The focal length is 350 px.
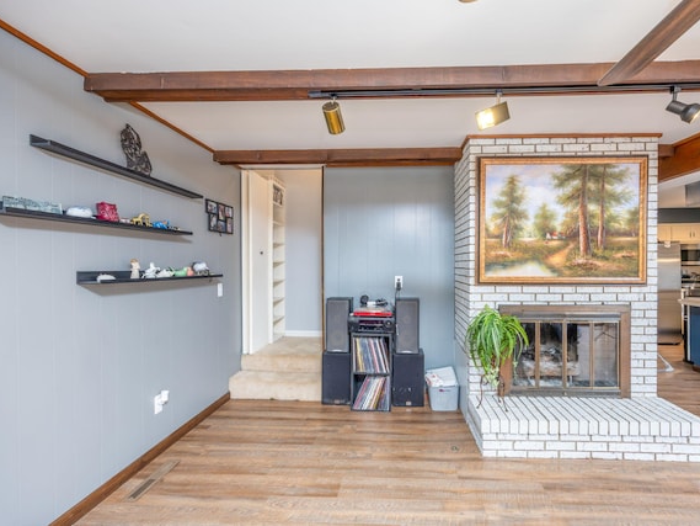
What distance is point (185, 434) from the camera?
281 cm

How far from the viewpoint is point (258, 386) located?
3.49 metres

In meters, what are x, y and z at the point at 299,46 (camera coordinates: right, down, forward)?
(-0.24, -1.03, 1.70)

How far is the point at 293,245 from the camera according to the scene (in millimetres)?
4753

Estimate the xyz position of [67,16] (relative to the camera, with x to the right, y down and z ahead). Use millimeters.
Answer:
(-1176, -1026, 1537)

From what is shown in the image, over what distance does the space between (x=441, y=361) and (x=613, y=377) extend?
1.45 metres

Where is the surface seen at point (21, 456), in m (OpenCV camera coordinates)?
(-1.46, 0.86, 1.65)

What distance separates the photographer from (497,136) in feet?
9.23

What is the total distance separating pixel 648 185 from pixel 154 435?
13.6 ft

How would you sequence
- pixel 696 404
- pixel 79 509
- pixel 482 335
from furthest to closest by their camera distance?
pixel 696 404, pixel 482 335, pixel 79 509

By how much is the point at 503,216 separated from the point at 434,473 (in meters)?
1.96

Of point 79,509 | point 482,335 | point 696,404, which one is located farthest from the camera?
point 696,404

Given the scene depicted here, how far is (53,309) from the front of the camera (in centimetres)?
180

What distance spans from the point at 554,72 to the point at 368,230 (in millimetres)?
2136

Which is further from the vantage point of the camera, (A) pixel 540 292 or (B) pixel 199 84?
(A) pixel 540 292

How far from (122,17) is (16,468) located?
1999 mm

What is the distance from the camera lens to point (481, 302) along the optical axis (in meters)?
2.88

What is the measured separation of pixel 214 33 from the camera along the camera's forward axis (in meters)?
1.62

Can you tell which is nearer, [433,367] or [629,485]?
[629,485]

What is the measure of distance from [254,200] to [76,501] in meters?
2.80

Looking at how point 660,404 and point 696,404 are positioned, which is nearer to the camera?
point 660,404

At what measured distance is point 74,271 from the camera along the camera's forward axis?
1.91 meters

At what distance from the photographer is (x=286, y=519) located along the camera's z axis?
6.21ft
